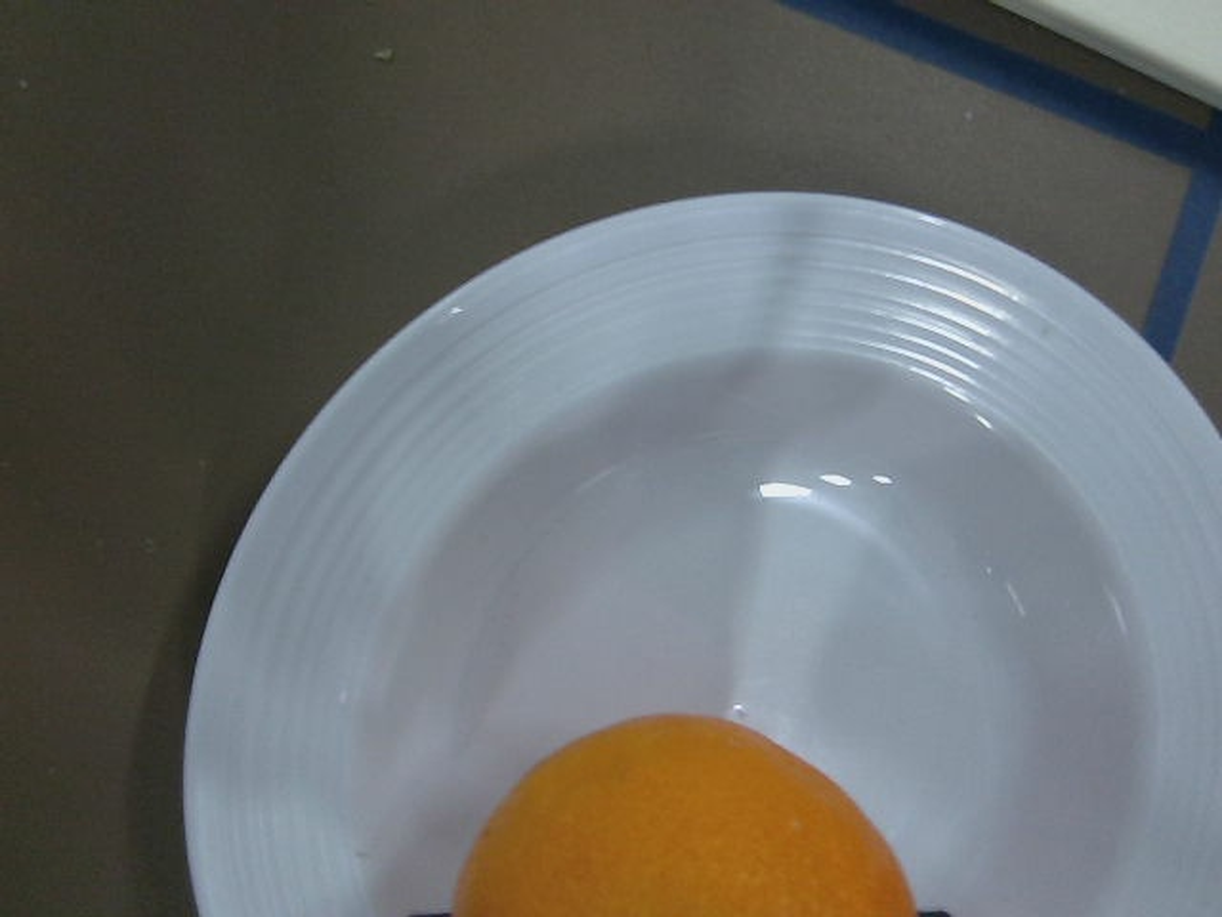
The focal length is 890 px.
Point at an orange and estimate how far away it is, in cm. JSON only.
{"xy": [659, 816], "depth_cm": 12.5}
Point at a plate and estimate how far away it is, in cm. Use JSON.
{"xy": [812, 469], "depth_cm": 19.1}
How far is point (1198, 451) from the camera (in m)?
0.176
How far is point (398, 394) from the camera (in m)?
0.158
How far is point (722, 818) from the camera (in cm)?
12.4
